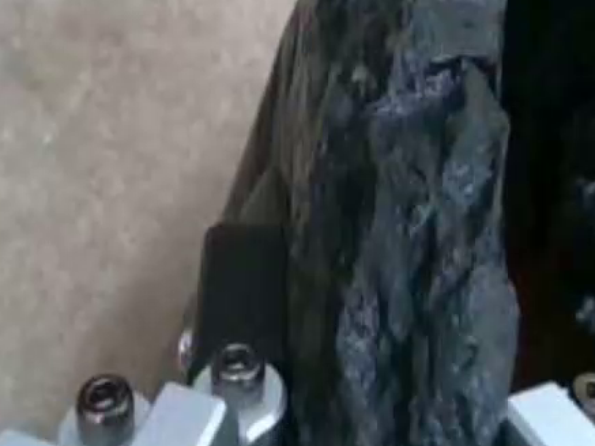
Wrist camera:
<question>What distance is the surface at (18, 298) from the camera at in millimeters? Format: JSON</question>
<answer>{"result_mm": 320}</answer>
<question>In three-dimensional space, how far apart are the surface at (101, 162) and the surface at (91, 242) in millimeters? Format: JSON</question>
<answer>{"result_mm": 37}</answer>
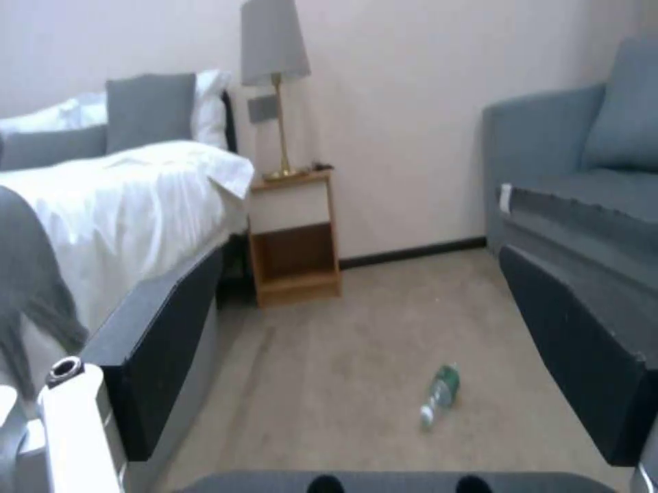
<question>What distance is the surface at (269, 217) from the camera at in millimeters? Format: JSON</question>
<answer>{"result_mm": 1511}</answer>
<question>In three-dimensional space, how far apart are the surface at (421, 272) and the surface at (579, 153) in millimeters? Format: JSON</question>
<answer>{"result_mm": 834}</answer>
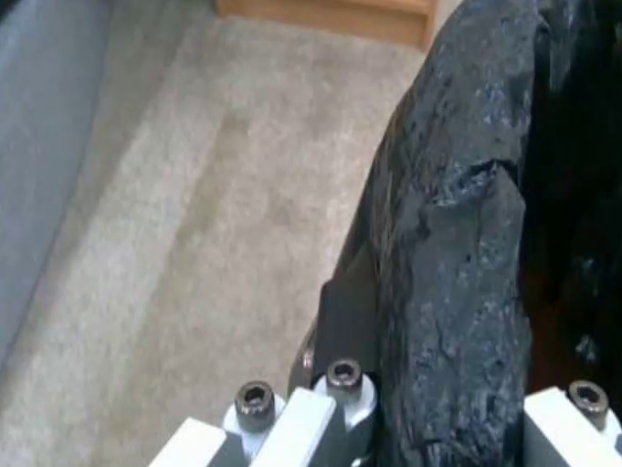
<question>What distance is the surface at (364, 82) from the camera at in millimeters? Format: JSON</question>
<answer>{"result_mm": 761}</answer>
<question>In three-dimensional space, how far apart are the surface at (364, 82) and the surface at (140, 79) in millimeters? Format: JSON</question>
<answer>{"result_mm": 367}</answer>
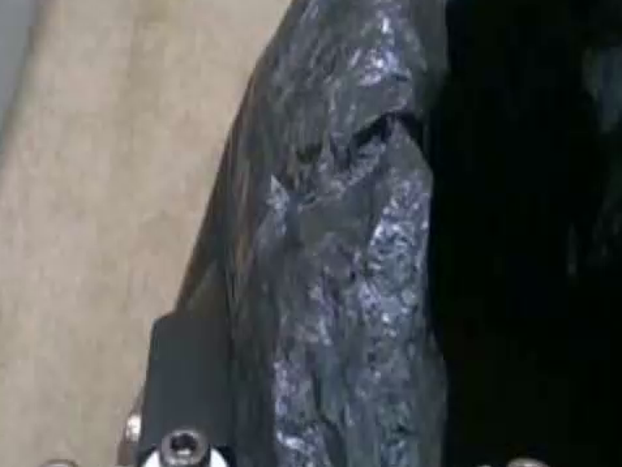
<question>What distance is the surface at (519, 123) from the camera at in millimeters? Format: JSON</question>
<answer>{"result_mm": 185}</answer>
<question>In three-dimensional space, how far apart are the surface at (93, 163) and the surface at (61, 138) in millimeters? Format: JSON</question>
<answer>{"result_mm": 49}</answer>
